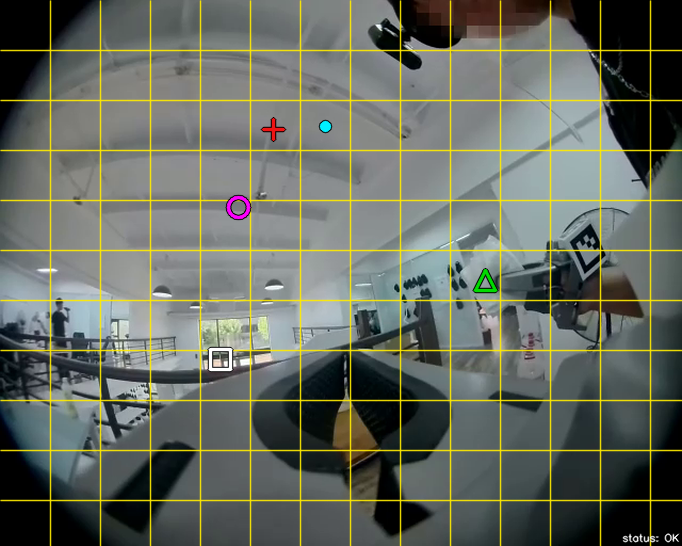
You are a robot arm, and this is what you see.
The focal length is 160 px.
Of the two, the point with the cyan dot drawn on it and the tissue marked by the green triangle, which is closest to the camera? The tissue marked by the green triangle.
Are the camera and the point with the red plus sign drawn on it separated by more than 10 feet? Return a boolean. False
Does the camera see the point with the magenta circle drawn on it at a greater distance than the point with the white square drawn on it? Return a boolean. False
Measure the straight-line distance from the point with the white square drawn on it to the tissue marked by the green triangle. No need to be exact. Roughly 31 feet.
